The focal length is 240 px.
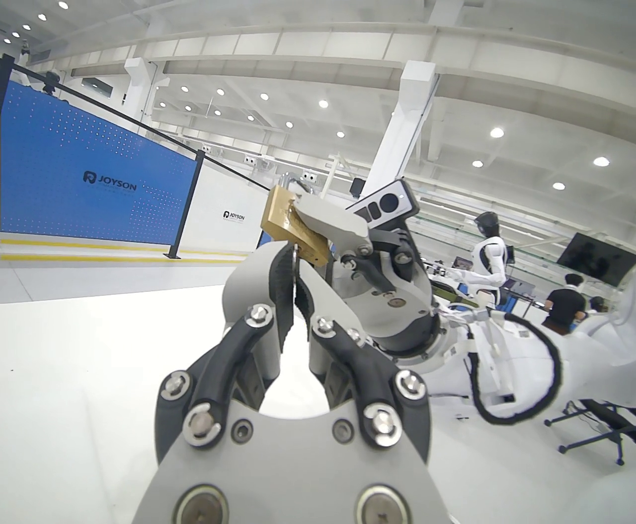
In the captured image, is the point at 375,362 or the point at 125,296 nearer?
the point at 375,362

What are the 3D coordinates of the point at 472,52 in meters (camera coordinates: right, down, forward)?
(2.291, -2.816, 2.884)

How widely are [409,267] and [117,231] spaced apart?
2511mm

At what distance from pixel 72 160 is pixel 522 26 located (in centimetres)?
501.8

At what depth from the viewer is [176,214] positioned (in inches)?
95.48

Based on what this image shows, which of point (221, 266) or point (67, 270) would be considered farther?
point (221, 266)

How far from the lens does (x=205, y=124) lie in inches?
271.26

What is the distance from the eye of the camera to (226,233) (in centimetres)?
319.6

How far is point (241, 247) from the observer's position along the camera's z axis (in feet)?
11.786

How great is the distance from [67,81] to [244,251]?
8896 mm

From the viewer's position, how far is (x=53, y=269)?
1.458 m

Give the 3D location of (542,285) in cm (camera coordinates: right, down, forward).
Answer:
(572.4, 48.6, 526.9)

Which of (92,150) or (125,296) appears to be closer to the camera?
(125,296)

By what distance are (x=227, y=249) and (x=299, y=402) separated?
10.424 ft

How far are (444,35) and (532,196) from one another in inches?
158.46

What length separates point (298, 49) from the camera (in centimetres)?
397.9

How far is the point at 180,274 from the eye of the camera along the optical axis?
2.227 metres

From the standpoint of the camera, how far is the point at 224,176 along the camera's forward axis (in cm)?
278.1

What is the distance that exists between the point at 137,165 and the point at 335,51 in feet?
12.317

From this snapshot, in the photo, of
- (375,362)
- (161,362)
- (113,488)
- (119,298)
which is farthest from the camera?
(119,298)

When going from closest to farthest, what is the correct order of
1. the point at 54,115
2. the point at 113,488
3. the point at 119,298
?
the point at 113,488 → the point at 119,298 → the point at 54,115

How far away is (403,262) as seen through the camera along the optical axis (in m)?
0.144

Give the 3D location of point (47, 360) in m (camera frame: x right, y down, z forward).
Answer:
(-0.315, 0.120, 0.270)
